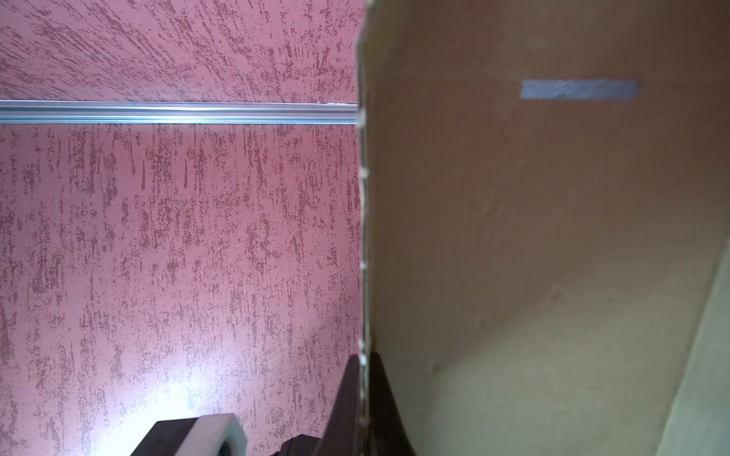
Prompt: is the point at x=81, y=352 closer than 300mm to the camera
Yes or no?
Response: no

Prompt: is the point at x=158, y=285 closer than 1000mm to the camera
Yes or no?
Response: yes

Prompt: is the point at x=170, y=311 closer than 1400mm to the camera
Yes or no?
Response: yes

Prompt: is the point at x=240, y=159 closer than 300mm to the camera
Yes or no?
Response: no

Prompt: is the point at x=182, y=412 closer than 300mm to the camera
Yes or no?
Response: no

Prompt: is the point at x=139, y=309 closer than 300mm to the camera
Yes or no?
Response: no

